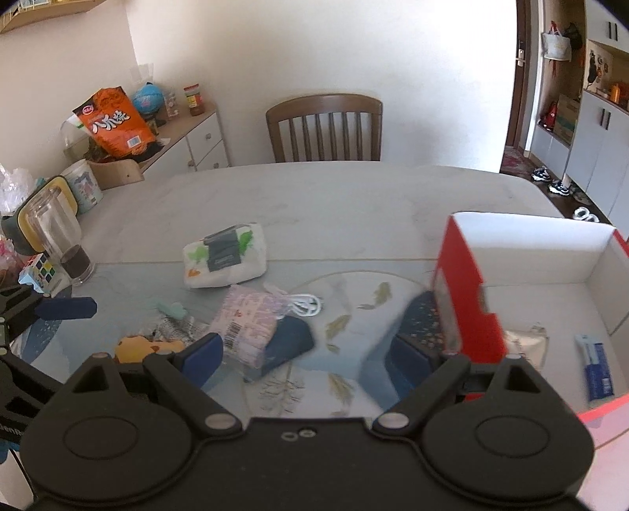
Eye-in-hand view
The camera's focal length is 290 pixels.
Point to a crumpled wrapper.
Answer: [527, 342]
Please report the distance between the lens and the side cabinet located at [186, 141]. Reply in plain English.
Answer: Measured from the camera, the side cabinet located at [186, 141] is 872 mm away.
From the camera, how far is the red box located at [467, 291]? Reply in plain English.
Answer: Seen from the camera, the red box located at [467, 291] lies at a depth of 221 mm.
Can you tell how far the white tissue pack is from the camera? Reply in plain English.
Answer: The camera sees the white tissue pack at a depth of 361 mm.
